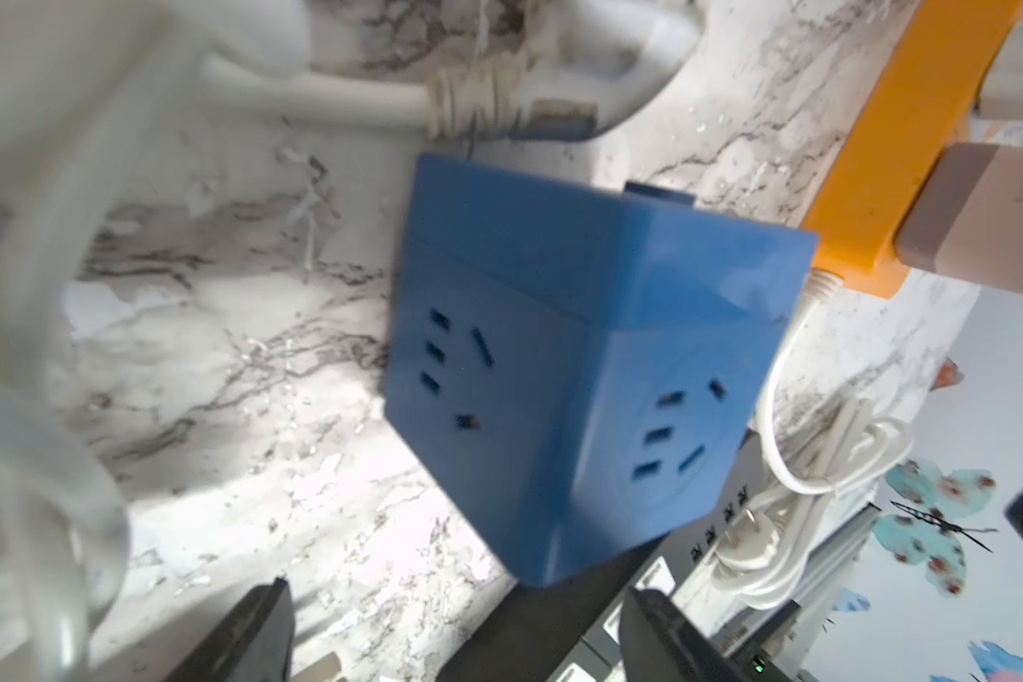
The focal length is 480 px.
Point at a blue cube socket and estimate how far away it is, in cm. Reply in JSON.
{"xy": [578, 360], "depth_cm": 7.1}
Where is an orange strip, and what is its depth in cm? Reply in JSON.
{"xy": [950, 86], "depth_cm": 18.5}
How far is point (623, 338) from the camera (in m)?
0.070
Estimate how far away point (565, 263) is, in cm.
7.2
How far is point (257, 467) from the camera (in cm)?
11.3
